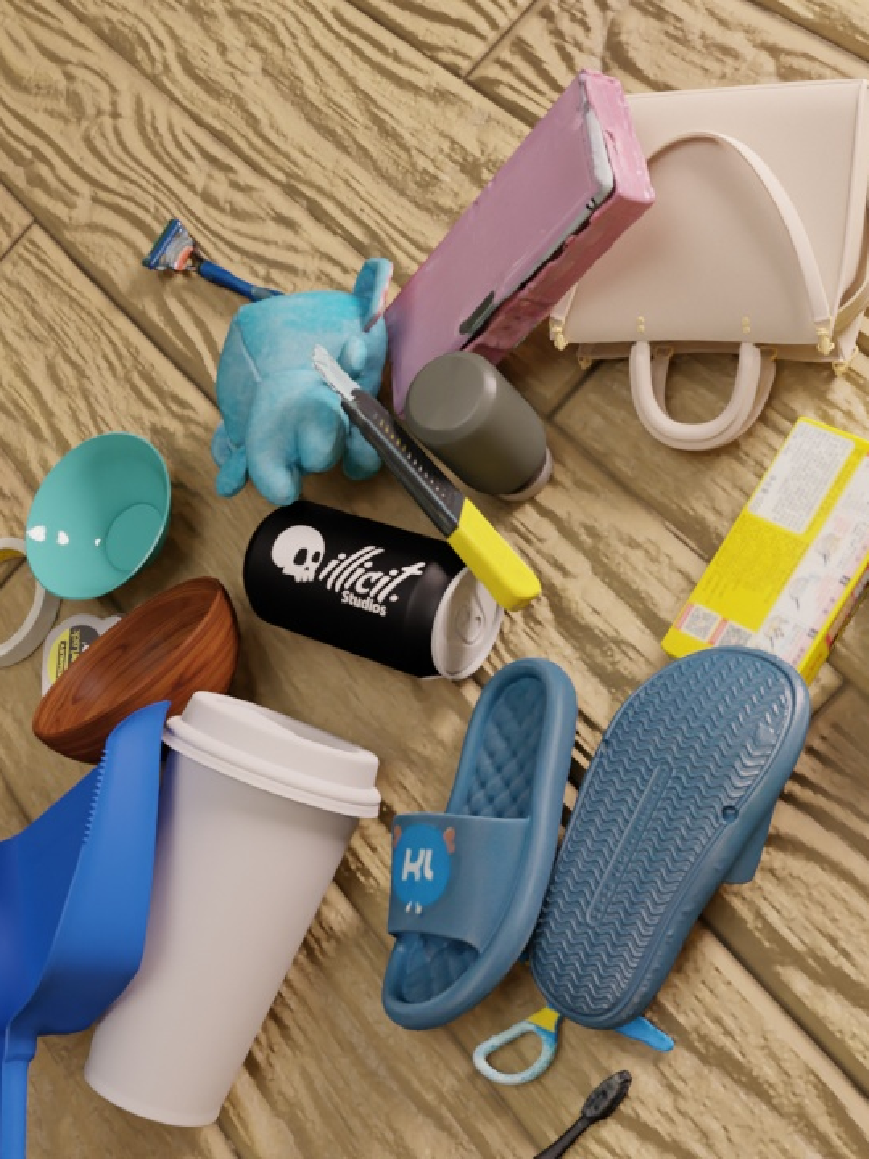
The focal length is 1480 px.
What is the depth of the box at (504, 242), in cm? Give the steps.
Edge pixels: (631, 119), (392, 407)
Real size across the view ≈ 22.1 cm
Size in the image = √((631 − 392)² + (407 − 119)²) = 374 px
Distance from the camera = focal length × real size / size in the image = 1480 × 22.1 / 374 = 87.5 cm
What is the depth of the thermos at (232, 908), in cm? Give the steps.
Edge pixels: (286, 717), (153, 1121)
Real size across the view ≈ 24.2 cm
Size in the image = √((286 − 153)² + (1121 − 717)²) = 425 px
Distance from the camera = focal length × real size / size in the image = 1480 × 24.2 / 425 = 84.3 cm
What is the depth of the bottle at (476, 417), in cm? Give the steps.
Edge pixels: (420, 370), (545, 484)
Real size across the view ≈ 9.8 cm
Size in the image = √((545 − 420)² + (484 − 370)²) = 169 px
Distance from the camera = focal length × real size / size in the image = 1480 × 9.8 / 169 = 85.8 cm
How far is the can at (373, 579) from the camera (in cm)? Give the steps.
Edge pixels: (247, 545), (498, 635)
Real size across the view ≈ 15.9 cm
Size in the image = √((498 − 247)² + (635 − 545)²) = 267 px
Distance from the camera = focal length × real size / size in the image = 1480 × 15.9 / 267 = 88.1 cm
